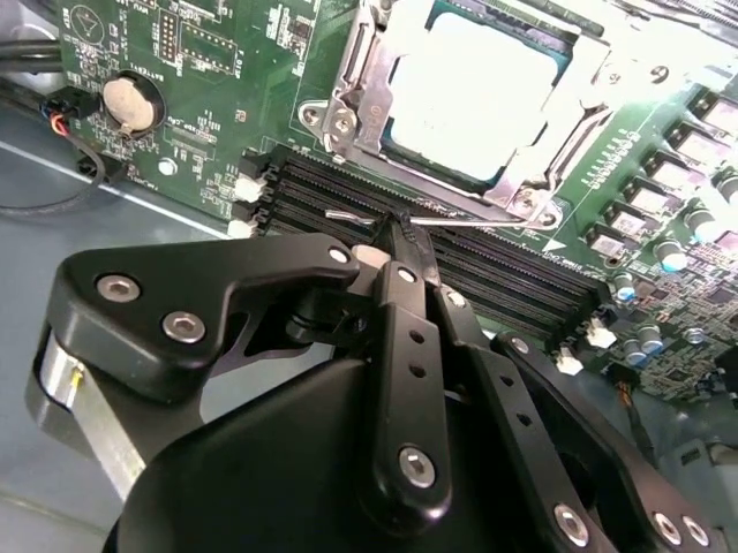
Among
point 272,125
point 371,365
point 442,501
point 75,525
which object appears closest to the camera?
point 442,501

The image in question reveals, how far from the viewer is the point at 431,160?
0.527 feet

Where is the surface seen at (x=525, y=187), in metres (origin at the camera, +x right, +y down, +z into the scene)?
(0.055, -0.030, 0.160)

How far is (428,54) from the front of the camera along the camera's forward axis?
0.448 ft

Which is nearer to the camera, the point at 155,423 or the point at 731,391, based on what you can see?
the point at 155,423

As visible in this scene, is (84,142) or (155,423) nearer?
(155,423)

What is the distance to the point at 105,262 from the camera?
75 millimetres

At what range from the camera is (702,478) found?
0.168 meters

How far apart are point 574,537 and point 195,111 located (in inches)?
6.92

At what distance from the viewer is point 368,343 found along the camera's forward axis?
0.097 m

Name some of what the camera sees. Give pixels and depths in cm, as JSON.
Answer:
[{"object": "thin lever", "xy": [341, 214], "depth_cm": 18.5}, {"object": "cpu", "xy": [480, 85], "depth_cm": 13.9}]

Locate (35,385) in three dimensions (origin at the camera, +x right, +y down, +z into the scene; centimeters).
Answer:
(-5.7, 1.9, 7.8)

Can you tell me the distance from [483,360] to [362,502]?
0.046 metres

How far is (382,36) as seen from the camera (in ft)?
0.449

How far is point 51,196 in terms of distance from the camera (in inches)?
7.27

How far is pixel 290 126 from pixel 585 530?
0.496 feet

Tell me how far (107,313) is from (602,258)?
6.71 inches

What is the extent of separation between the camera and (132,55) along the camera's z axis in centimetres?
16.5
